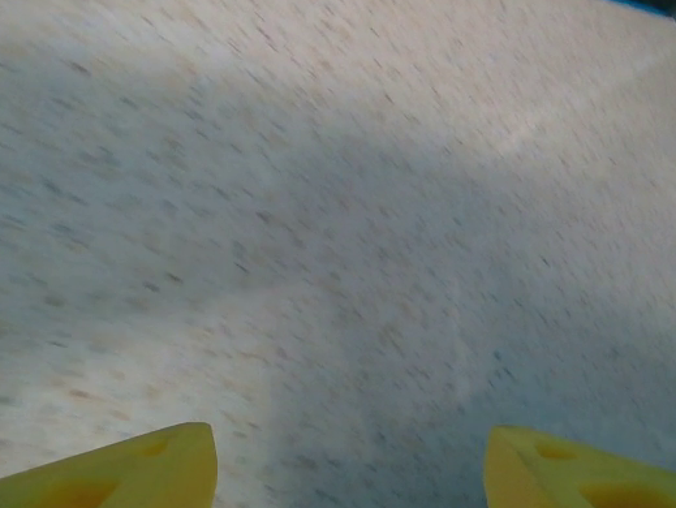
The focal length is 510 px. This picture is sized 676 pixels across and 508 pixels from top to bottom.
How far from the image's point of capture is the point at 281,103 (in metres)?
0.22

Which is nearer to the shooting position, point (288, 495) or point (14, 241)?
point (14, 241)

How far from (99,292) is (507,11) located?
338 millimetres

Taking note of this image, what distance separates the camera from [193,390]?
0.537 ft

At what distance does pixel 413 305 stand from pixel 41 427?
0.15 meters

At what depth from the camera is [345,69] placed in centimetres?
25.0

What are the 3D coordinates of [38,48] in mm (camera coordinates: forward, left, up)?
(170, 100, 69)

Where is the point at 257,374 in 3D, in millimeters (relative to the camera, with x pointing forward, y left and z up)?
(177, 28, -42)

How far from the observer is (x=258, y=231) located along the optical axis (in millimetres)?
195

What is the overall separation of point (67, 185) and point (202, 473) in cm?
11.5

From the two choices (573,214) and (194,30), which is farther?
(573,214)

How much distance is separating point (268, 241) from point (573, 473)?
14.5 centimetres

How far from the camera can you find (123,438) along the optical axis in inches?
5.85

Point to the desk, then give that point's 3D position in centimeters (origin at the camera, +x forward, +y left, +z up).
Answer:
(318,186), at (21.8, 0.8, 2.9)

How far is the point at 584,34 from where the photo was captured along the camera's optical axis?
0.43 m

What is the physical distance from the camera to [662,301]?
36.1 centimetres

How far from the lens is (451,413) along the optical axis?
0.22 metres

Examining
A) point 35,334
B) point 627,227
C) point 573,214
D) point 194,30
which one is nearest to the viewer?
point 35,334
